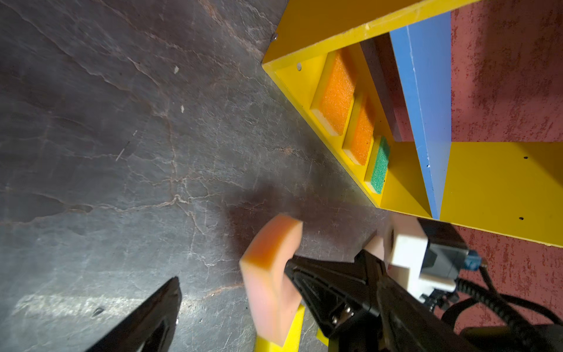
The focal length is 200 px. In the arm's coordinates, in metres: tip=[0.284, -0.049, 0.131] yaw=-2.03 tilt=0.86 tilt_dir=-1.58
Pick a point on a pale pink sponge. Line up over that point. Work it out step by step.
Pale pink sponge: pixel (274, 298)
Going straight down, the gripper lands at: (177, 222)
Offset right in the image ≈ 0.054 m
Offset up in the image ≈ -0.064 m
Image right, in the arm's axes = (cos(yaw), sin(yaw)) = (cos(-2.03), sin(-2.03)) = (-0.443, -0.896)
Image up, in the arm's axes = (-sin(yaw), cos(yaw)) = (0.896, -0.443)
Move = offset right · image right + offset up · image up = 0.054 · (-0.443, -0.896) + (-0.064) · (0.896, -0.443) = (-0.081, -0.020) m
Target = tip + move = (0.284, -0.049) + (-0.081, -0.020) = (0.203, -0.069) m
Length of the move = √((-0.081)² + (-0.020)²) = 0.083 m
Lined up already (within 0.02 m)? 0.083 ≥ 0.02, so no
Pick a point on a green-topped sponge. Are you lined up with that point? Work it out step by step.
Green-topped sponge: pixel (376, 171)
Going straight down, the gripper lands at: (177, 222)
Offset right in the image ≈ 0.416 m
Offset up in the image ≈ 0.009 m
Image right, in the arm's axes = (cos(yaw), sin(yaw)) = (cos(-2.03), sin(-2.03)) = (-0.443, -0.896)
Image up, in the arm's axes = (-sin(yaw), cos(yaw)) = (0.896, -0.443)
Move = offset right · image right + offset up · image up = 0.416 · (-0.443, -0.896) + 0.009 · (0.896, -0.443) = (-0.176, -0.377) m
Target = tip + move = (0.284, -0.049) + (-0.176, -0.377) = (0.108, -0.426) m
Length of the move = √((-0.176)² + (-0.377)²) = 0.416 m
Lined up (within 0.02 m)? 0.416 ≥ 0.02, so no
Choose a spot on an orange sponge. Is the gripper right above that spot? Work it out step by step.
Orange sponge: pixel (333, 98)
Going straight down, the gripper lands at: (177, 222)
Offset right in the image ≈ 0.209 m
Offset up in the image ≈ 0.128 m
Image right, in the arm's axes = (cos(yaw), sin(yaw)) = (cos(-2.03), sin(-2.03)) = (-0.443, -0.896)
Image up, in the arm's axes = (-sin(yaw), cos(yaw)) = (0.896, -0.443)
Move = offset right · image right + offset up · image up = 0.209 · (-0.443, -0.896) + 0.128 · (0.896, -0.443) = (0.022, -0.244) m
Target = tip + move = (0.284, -0.049) + (0.022, -0.244) = (0.306, -0.293) m
Length of the move = √(0.022² + (-0.244)²) = 0.245 m
Lined up (within 0.02 m)? 0.245 ≥ 0.02, so no
